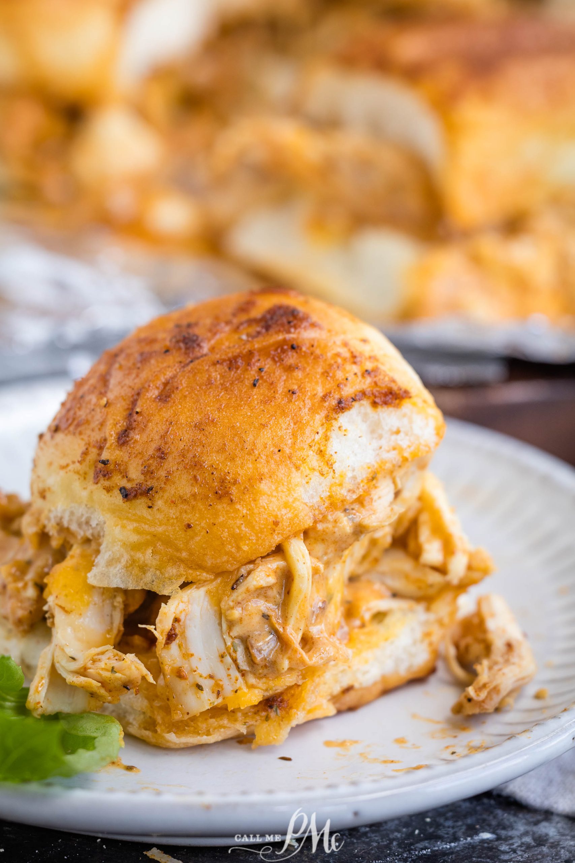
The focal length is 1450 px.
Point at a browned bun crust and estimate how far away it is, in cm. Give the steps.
Location: (227, 434)
Edge pixels: (27, 520), (406, 365)
Size in the image = sqrt((406 - 27)^2 + (520 - 365)^2) = 409 px
True size ≈ 6.3 cm
Distance = focal length * true size / size in the image = 1450 * 6.3 / 409 = 22.3 cm
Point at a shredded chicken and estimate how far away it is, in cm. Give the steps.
Location: (83, 638)
Edge pixels: (79, 545), (86, 708)
Size in the image = sqrt((86 - 79)^2 + (708 - 545)^2) = 163 px
True size ≈ 2.4 cm
Distance = focal length * true size / size in the image = 1450 * 2.4 / 163 = 21.3 cm
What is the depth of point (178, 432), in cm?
21.9
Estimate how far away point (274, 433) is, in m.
0.218
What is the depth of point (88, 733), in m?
0.207
